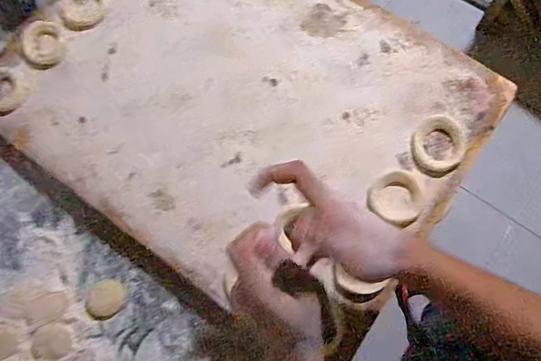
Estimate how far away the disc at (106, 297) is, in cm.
51.7
